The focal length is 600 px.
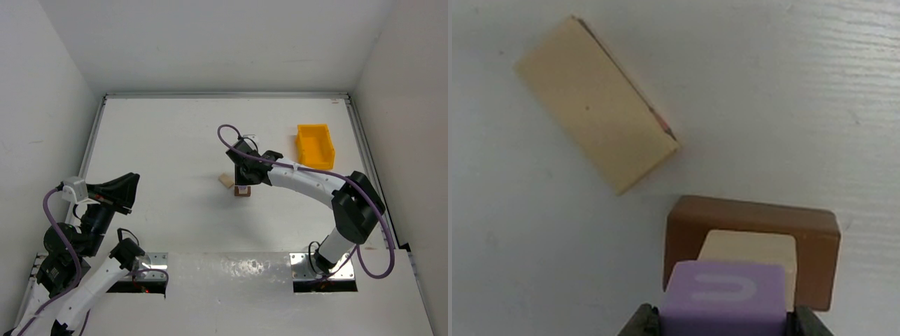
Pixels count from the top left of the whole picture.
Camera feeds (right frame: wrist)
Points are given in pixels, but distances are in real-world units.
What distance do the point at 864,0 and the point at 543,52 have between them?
0.372 feet

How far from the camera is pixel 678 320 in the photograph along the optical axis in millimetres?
130

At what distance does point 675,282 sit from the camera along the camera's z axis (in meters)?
0.143

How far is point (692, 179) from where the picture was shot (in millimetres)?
230

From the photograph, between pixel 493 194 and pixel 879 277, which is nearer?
pixel 879 277

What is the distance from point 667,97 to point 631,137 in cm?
2.2

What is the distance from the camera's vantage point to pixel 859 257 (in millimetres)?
224

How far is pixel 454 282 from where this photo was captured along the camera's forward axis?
256 millimetres

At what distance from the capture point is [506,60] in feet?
0.770

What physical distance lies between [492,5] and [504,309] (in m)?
0.122

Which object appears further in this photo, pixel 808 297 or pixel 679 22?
pixel 679 22

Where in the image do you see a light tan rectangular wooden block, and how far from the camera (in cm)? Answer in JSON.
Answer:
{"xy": [596, 102], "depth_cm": 21.7}

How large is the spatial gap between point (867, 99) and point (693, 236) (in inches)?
3.17

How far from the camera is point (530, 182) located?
0.242 metres

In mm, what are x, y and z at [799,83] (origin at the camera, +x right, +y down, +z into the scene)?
(45, -30, 217)

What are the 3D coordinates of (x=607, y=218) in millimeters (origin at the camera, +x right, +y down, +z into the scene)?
(-27, 20, 239)

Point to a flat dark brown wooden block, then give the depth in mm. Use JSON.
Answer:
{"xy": [755, 224], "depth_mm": 202}

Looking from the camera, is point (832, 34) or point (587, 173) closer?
point (832, 34)

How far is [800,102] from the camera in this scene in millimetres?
218
